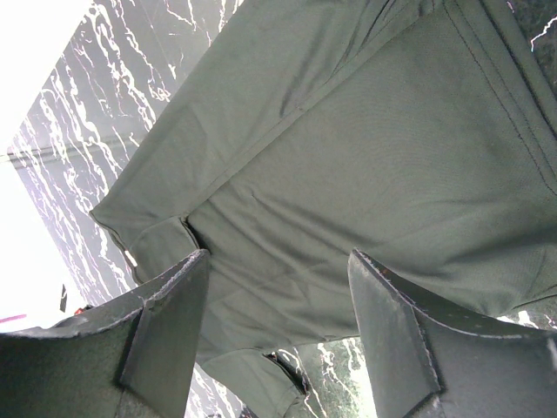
> how far is the cloth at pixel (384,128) off the gripper centerline, left or right in inches? Round it.
right 3
> From the fingertips, how far forward (along the gripper axis) is the cloth in inches? Round it.
6
